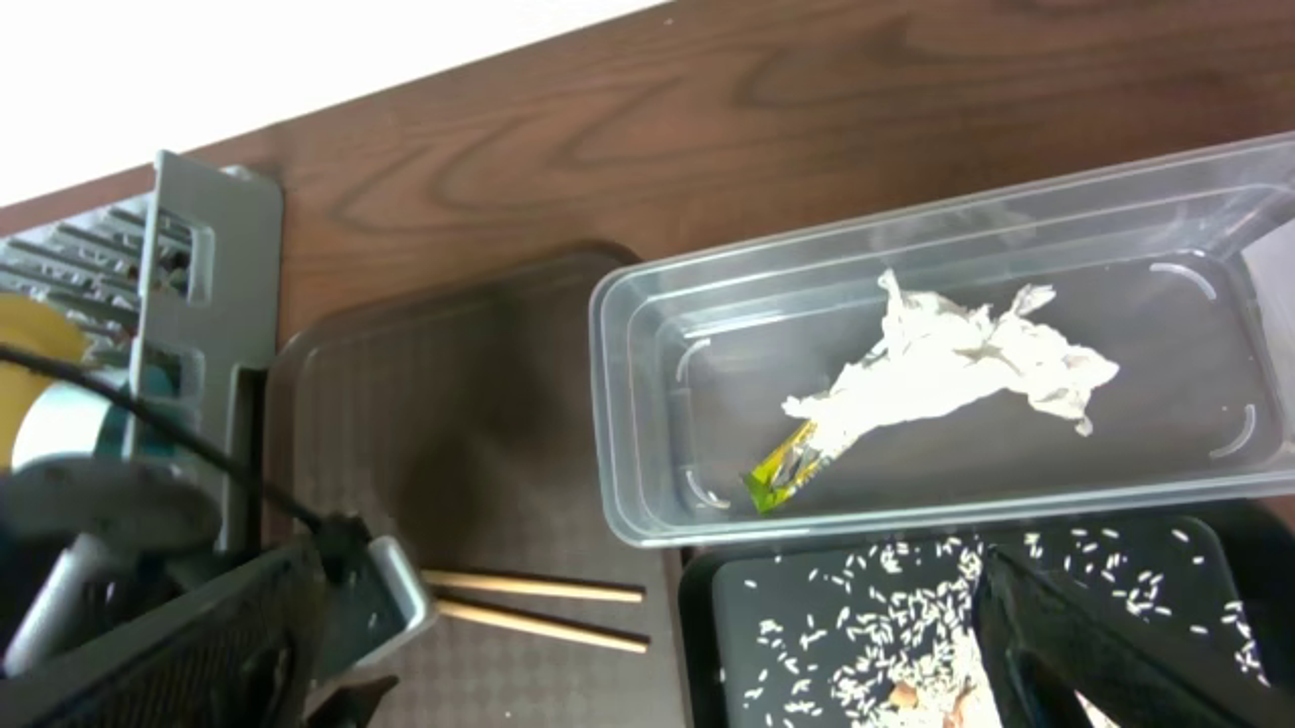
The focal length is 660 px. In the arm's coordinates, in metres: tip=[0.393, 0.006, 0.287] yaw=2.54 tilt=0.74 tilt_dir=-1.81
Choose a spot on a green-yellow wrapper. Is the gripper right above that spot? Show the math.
Green-yellow wrapper: at (786, 470)
Spot straight below the gripper: (806, 550)
Error right in the picture ≈ -0.005 m
Error up in the picture ≈ 0.041 m
Picture right, in the arm's axes = (cos(yaw), sin(yaw)) = (cos(2.54), sin(2.54)) = (-0.824, 0.566)
Picture up, in the arm's axes = (-sin(yaw), cos(yaw)) = (-0.566, -0.824)
Move = error right × picture right + error up × picture up = -0.005 × (-0.824, 0.566) + 0.041 × (-0.566, -0.824) = (-0.019, -0.037) m
Target = tip + move = (0.393, 0.006) + (-0.019, -0.037) = (0.374, -0.031) m
Distance to move = √((-0.019)² + (-0.037)²) = 0.042 m
Lined up (within 0.02 m)? 0.042 ≥ 0.02, so no
